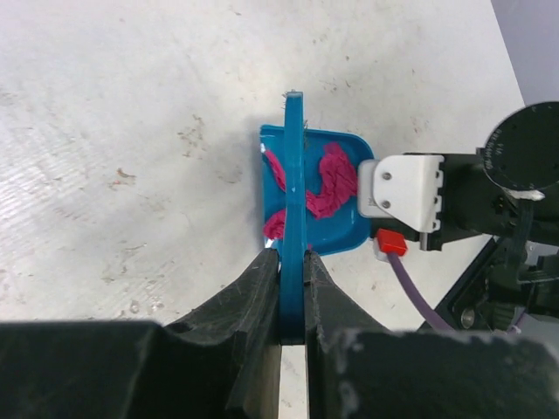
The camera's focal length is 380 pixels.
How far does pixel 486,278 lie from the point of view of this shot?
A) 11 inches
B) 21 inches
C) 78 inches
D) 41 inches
B
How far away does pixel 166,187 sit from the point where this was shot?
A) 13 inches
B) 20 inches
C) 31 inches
A
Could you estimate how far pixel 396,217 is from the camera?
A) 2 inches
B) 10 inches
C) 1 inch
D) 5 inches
B
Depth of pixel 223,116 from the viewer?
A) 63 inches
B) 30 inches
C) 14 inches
C
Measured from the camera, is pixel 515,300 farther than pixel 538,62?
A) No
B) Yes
A
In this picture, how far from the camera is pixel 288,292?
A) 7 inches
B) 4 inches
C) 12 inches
B
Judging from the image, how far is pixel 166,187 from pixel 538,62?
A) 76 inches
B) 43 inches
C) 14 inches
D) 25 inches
D
